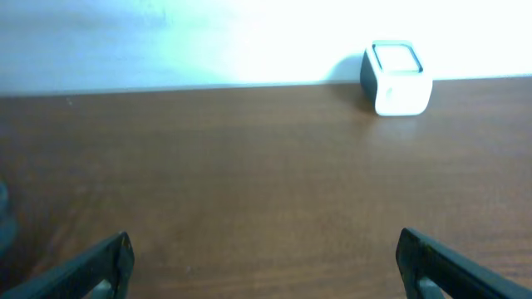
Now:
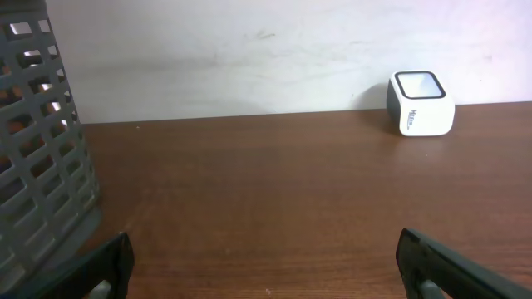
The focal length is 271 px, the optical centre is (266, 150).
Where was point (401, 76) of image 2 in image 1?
[378, 48]
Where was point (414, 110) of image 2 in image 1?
[391, 88]
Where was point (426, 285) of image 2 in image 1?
on the gripper
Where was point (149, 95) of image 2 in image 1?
[81, 62]
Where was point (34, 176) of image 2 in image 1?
out of view
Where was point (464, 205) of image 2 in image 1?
[444, 196]
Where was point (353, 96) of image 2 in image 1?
[324, 68]
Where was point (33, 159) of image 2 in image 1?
out of view
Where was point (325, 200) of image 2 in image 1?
[299, 195]
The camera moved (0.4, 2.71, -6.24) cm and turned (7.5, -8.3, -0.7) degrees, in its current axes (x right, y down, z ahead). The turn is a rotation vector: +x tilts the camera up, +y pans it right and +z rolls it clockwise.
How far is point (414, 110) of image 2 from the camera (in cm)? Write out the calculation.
Match in image 1: (391, 88)
Lens distortion: small
With the camera's turn undone = (391, 88) rotated by (-7.5, 8.3, 0.7) degrees = (440, 123)
Parallax in x = 440 − 414 = 26 px
Pixels from centre = 440 − 266 = 174 px
Depth = (focal length × move right − pixels from centre × move ahead) / parallax = (271 × 0.4 − 174 × (-6.24)) / 26 = (108.4 − (-1085.76)) / 26 = 1194.16 / 26 = 45.9 cm
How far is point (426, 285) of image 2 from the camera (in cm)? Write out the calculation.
Match in image 1: it moves with the camera, so can't triangulate
Estimated depth ≈ 7.8 cm
